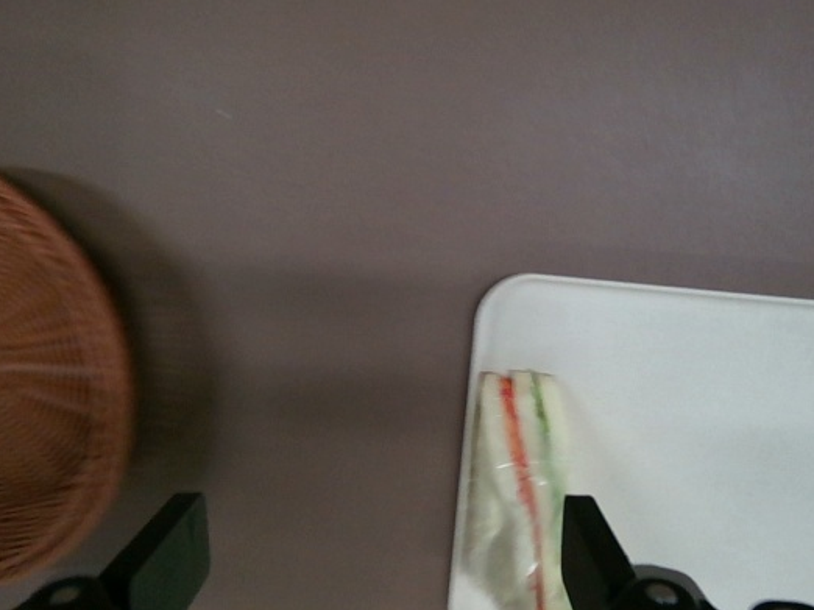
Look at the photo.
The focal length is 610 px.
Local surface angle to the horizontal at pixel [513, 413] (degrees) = 13
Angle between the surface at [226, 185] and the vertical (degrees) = 90
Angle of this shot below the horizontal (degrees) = 77
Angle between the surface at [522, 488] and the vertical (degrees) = 69
